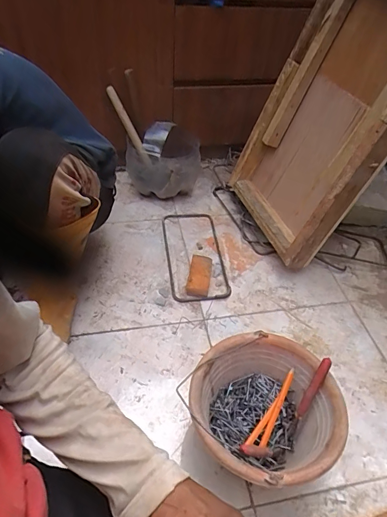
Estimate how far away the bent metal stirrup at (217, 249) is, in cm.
107.6
